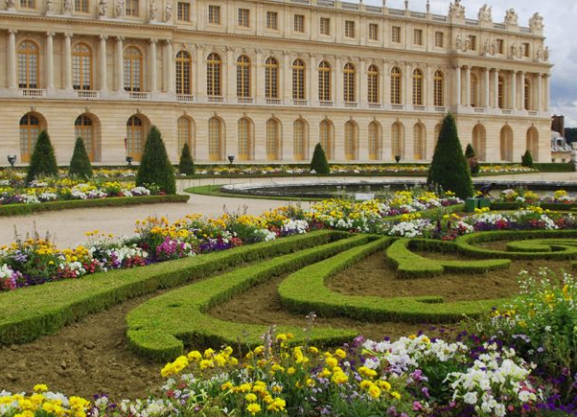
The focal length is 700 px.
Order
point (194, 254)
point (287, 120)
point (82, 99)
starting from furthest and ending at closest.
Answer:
point (287, 120) → point (82, 99) → point (194, 254)

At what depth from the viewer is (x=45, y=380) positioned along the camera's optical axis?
526 cm

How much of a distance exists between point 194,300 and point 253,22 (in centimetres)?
4299

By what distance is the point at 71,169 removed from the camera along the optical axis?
24047mm

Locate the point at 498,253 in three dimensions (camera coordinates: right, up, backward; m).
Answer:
(2.96, -0.64, -10.07)

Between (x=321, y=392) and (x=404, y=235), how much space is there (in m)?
7.91

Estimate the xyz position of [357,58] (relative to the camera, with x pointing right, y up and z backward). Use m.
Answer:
(5.10, 11.06, -52.07)

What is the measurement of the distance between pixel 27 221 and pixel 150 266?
24.5 feet

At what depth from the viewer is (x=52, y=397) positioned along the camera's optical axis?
12.4 feet

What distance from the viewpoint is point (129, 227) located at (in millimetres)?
14122

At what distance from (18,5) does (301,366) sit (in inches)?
1603

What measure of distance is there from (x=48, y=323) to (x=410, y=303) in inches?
140

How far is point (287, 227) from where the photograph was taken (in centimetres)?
1212

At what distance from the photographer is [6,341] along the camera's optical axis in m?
6.09

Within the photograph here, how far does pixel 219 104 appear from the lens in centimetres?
4661

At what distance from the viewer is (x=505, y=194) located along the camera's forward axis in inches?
707

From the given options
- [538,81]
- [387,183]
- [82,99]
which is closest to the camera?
[387,183]

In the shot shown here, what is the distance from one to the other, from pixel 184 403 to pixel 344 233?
8360 millimetres

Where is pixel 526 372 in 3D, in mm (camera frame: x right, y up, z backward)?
(1469, -1015, -4416)

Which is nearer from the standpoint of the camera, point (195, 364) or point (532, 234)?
point (195, 364)

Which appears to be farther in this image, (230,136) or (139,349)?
(230,136)

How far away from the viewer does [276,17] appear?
48856 mm

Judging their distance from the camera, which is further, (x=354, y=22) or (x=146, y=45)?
(x=354, y=22)
